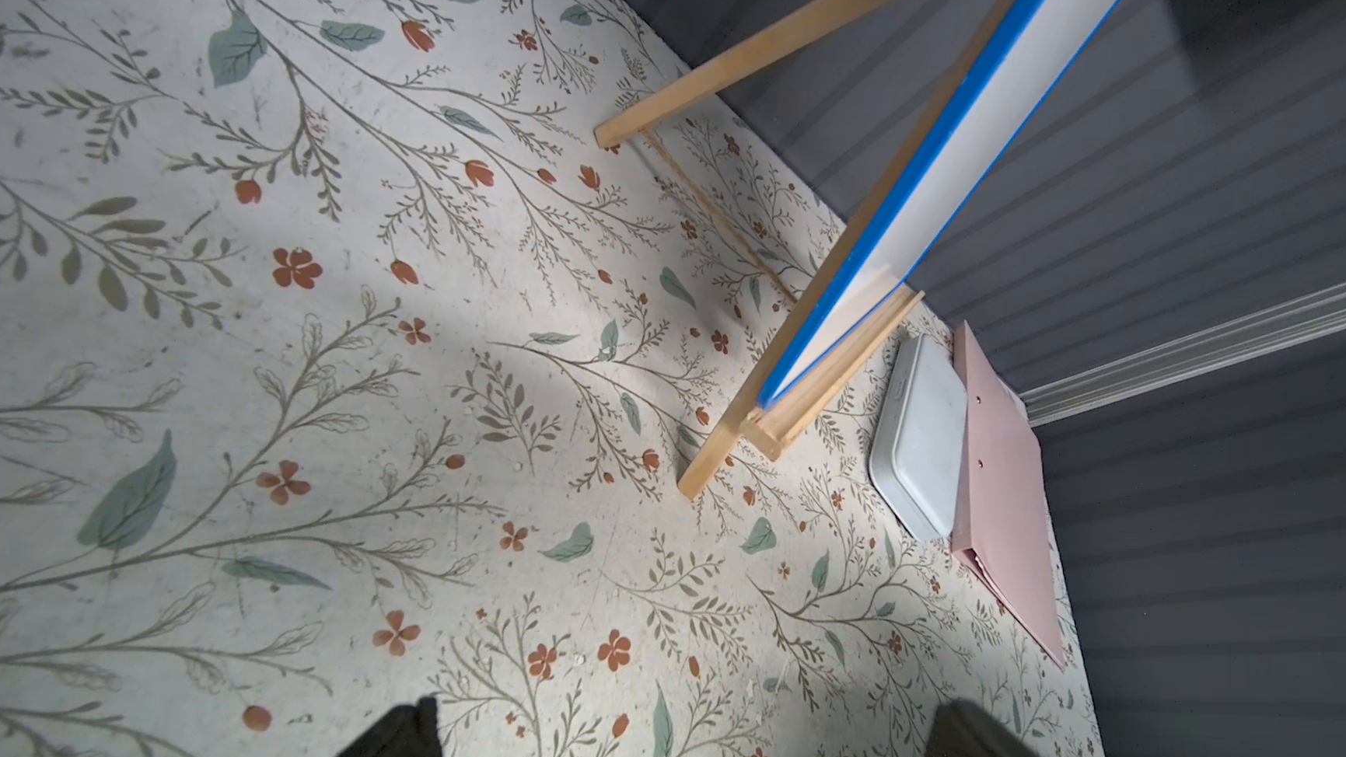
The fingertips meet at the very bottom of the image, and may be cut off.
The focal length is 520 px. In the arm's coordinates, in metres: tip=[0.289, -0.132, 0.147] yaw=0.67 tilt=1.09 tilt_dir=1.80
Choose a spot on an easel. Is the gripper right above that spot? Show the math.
Easel: at (773, 427)
Going straight down, the gripper lands at: (444, 721)
Gap right in the image ≈ 0.093 m
Gap up in the image ≈ 0.106 m
Image right, in the arm's axes = (cos(yaw), sin(yaw)) = (cos(0.67), sin(0.67)) = (0.784, 0.621)
Image up, in the arm's axes = (-sin(yaw), cos(yaw)) = (-0.621, 0.784)
Move = gap right × image right + gap up × image up = 0.093 × (0.784, 0.621) + 0.106 × (-0.621, 0.784) = (0.007, 0.141) m
Goal = tip + move = (0.289, -0.132) + (0.007, 0.141) = (0.296, 0.009) m
Length of the move = √(0.007² + 0.141²) = 0.141 m
Lined up (within 0.02 m)? 0.141 ≥ 0.02, so no
